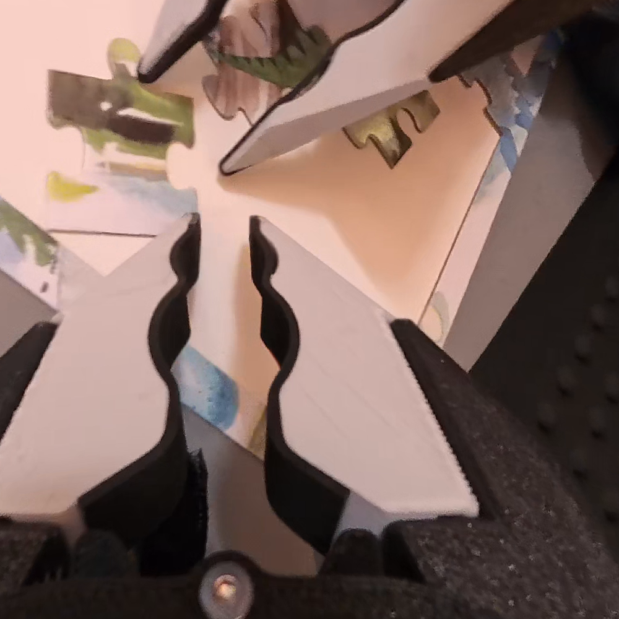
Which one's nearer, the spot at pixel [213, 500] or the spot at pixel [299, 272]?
The spot at pixel [299, 272].
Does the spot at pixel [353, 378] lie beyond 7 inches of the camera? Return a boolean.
False
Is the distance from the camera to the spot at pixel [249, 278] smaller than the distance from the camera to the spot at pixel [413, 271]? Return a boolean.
True
